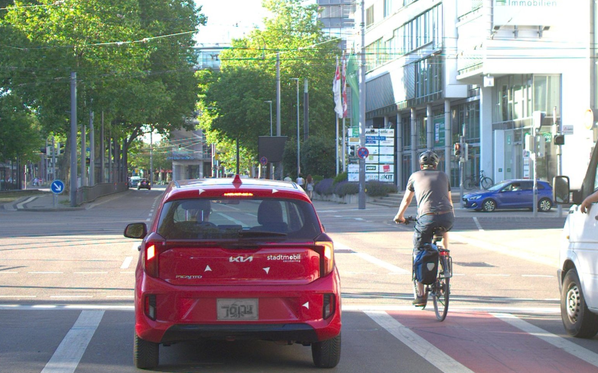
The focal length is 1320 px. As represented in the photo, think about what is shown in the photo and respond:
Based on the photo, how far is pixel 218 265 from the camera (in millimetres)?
9873

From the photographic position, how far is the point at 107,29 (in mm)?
70977

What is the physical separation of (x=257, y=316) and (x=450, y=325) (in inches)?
165

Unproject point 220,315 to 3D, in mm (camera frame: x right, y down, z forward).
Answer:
(-585, 960, 9873)

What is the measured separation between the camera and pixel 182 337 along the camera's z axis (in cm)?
986

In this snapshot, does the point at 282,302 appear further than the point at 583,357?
No

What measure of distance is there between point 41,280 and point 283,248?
29.6ft

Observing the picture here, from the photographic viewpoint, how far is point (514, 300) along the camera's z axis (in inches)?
649

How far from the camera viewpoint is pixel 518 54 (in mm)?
71521

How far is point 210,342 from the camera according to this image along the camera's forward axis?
988 centimetres

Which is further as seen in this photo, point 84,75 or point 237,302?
point 84,75

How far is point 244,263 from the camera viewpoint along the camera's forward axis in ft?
32.5

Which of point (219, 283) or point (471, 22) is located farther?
point (471, 22)

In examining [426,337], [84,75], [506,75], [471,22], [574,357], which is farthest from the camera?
[471,22]

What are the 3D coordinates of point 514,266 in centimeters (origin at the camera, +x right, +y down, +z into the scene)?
(366, 135, 2244)

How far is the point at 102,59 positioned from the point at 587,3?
87.0ft

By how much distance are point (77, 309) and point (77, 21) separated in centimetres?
5384

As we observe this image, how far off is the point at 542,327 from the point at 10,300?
245 inches

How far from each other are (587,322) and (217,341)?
4290 mm

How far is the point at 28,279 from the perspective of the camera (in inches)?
730

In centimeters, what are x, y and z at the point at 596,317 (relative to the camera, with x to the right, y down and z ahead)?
(283, 123, 1252)

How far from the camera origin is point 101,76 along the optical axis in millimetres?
67843

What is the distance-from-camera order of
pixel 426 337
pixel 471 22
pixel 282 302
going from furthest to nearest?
1. pixel 471 22
2. pixel 426 337
3. pixel 282 302
